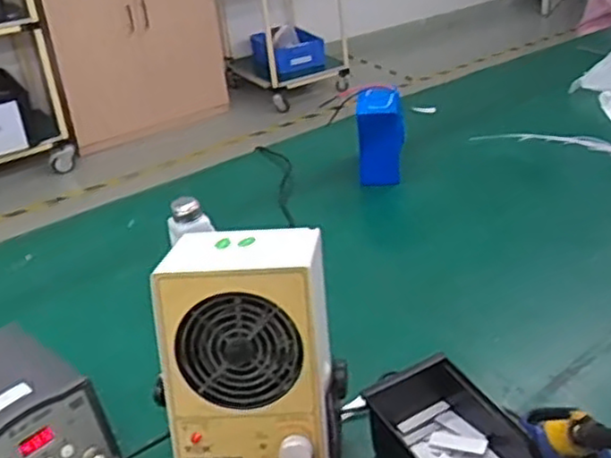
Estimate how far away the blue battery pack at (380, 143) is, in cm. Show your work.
Opposite edges: (377, 87), (383, 186)
Real size ≈ 18.6 cm
Size in the image = √((383 - 377)² + (186 - 87)²) = 99 px
Focal length ≈ 690 px
Distance from the camera = focal length × real size / size in the image = 690 × 18.6 / 99 = 129.6 cm
